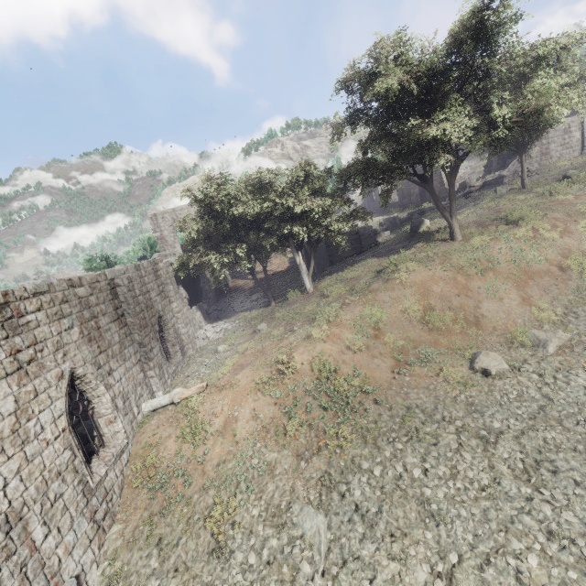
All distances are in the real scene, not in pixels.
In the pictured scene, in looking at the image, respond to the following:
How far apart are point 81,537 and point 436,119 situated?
2017 centimetres

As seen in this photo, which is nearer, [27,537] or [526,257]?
[27,537]

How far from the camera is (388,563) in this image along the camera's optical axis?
6668 millimetres

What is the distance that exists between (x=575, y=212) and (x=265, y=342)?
63.1ft

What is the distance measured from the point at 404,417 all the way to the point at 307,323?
6589mm

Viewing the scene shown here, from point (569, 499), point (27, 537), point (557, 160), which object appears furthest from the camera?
point (557, 160)

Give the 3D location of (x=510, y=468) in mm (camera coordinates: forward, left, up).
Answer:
(7969, -5914, -4769)

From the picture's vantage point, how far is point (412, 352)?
12461 mm

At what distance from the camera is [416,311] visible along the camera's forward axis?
14.0 m

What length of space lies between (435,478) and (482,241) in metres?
13.5

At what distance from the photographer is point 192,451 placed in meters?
9.94

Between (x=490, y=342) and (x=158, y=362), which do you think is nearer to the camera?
(x=490, y=342)

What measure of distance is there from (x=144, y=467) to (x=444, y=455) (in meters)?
9.61

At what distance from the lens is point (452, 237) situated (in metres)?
18.2

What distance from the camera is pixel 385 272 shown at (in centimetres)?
1742

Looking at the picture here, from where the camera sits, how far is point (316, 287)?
20.4 metres

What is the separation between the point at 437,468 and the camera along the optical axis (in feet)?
27.0

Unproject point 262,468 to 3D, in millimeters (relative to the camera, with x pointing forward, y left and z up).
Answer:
(8961, 938, -5363)

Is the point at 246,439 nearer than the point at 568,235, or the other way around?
the point at 246,439

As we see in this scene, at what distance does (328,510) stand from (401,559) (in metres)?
1.92

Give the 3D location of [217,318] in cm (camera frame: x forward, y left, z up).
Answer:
(2570, 663, -221)

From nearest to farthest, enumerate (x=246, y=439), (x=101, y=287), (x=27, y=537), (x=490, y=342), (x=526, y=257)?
1. (x=27, y=537)
2. (x=246, y=439)
3. (x=101, y=287)
4. (x=490, y=342)
5. (x=526, y=257)

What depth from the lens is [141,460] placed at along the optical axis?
10125mm
